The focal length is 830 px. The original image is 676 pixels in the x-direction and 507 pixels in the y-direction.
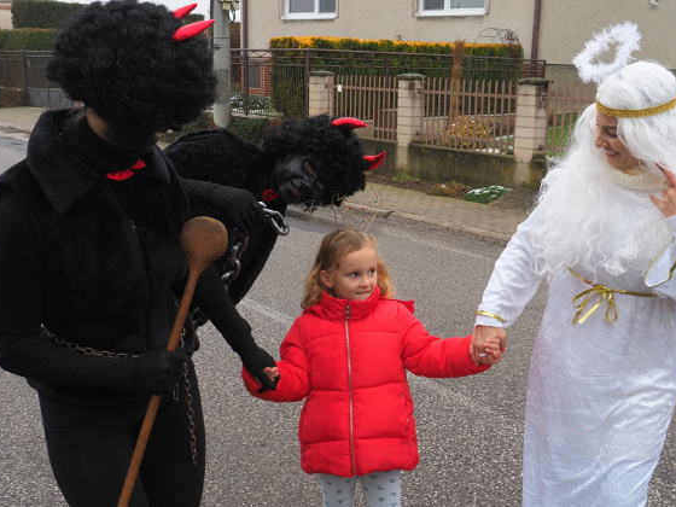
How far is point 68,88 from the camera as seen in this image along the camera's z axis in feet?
6.38

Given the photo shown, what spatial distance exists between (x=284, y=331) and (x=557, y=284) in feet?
10.5

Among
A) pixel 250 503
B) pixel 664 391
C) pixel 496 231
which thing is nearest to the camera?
pixel 664 391

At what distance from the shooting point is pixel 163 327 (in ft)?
7.18

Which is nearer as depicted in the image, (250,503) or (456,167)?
(250,503)

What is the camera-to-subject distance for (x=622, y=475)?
8.11ft

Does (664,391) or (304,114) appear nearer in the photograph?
(664,391)

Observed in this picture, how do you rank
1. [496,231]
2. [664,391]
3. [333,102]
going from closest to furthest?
[664,391] → [496,231] → [333,102]

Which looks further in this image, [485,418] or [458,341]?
[485,418]

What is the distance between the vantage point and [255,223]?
7.94 ft

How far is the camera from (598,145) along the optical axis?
251cm

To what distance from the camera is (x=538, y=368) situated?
8.95 ft

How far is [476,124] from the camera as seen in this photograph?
1232 cm

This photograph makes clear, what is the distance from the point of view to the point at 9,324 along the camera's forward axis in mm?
1914

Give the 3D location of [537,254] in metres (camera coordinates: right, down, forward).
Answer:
(0.65, 0.00, 2.67)

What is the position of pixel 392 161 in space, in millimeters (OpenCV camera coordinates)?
(899, -1511, 13492)

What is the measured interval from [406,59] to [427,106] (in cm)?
386

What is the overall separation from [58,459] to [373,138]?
12106mm

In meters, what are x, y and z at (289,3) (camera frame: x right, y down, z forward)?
(-1.32, -6.78, 22.42)

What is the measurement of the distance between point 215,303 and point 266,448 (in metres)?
1.90

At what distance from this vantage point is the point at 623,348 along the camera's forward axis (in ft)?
8.26

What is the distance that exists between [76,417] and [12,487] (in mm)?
1839

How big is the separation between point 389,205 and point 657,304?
28.6ft
